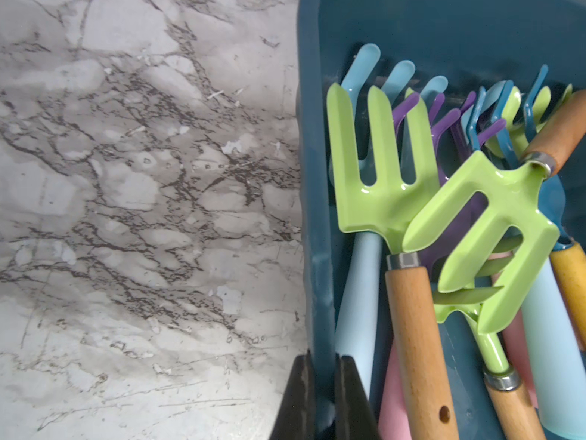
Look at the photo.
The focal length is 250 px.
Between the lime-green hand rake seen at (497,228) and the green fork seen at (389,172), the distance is 7 cm.
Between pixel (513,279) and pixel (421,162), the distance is 8 cm.
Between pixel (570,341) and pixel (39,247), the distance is 29 cm.
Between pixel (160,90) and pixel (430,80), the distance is 17 cm.
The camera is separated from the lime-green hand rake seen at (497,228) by 13 cm.
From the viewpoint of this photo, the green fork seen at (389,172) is 14 cm away.
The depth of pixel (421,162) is 14 cm.
